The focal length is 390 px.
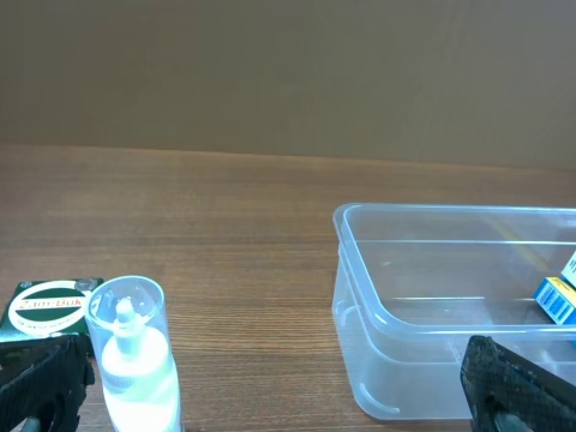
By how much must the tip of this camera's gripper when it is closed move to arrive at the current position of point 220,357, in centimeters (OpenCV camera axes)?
(-4.8, 7.2, 19.7)

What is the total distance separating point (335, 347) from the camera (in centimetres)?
31.0

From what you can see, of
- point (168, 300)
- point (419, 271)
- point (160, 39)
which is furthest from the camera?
point (160, 39)

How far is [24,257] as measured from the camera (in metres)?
0.366

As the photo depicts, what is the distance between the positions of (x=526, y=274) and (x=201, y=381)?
0.307 meters

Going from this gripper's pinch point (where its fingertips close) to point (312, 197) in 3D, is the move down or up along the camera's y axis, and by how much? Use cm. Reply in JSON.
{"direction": "up", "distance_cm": 5.8}

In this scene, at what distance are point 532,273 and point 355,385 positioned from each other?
216 mm

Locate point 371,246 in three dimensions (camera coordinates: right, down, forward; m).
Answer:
(0.070, 0.026, 0.333)

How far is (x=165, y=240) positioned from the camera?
0.409m

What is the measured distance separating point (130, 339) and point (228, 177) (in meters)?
0.409

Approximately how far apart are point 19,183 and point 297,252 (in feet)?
1.200

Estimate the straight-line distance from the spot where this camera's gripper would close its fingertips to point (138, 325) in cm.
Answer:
7.7

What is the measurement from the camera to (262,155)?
616 mm

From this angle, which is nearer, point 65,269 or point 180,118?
point 65,269

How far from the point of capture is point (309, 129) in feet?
1.971

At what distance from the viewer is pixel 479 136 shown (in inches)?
24.79

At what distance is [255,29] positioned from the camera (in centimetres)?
51.7

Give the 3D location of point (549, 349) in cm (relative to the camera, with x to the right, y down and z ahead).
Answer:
(16.1, 8.3, 24.2)

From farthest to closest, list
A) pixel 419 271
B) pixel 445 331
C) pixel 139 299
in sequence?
pixel 419 271 → pixel 445 331 → pixel 139 299

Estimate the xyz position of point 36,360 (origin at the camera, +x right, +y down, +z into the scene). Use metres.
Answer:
(-0.050, 0.029, 0.076)

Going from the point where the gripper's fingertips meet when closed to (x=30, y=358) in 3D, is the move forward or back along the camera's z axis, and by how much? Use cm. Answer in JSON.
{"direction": "back", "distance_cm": 1.9}

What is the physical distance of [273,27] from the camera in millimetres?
517

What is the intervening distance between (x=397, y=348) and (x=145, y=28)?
496 millimetres

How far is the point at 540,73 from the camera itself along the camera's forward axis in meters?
0.580

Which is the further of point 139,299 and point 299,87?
point 299,87

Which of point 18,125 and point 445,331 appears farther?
point 18,125

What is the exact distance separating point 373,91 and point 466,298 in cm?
33.3
